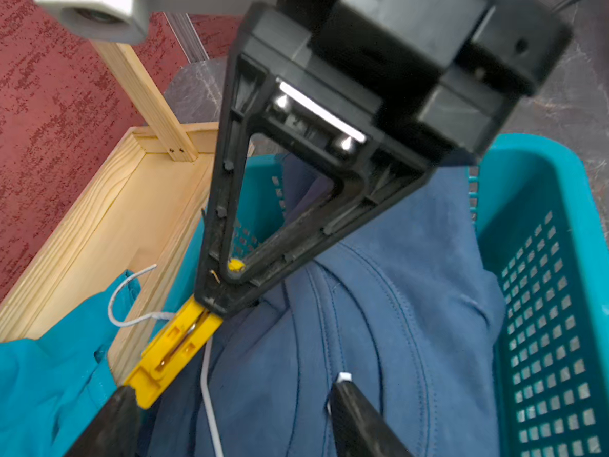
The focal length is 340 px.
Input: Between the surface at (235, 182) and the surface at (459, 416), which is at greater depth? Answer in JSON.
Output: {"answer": "surface at (459, 416)"}
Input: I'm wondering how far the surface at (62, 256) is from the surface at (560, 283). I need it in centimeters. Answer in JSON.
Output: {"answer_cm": 54.1}
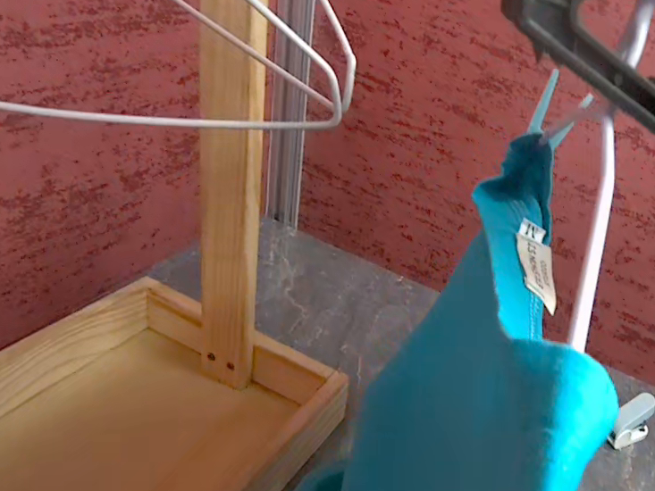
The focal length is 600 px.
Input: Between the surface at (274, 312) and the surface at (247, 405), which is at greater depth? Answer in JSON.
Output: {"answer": "surface at (274, 312)"}
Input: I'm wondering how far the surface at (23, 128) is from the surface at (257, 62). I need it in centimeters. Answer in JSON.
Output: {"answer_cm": 23.3}
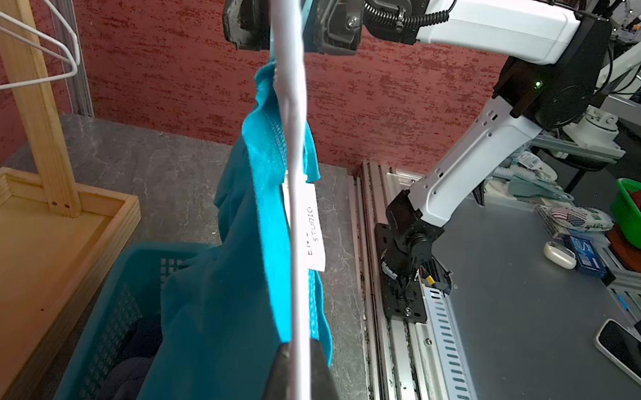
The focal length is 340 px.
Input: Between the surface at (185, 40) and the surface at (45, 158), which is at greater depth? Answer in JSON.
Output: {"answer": "surface at (185, 40)"}
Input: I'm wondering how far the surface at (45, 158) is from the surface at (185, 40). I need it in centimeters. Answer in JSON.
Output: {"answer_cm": 37.1}
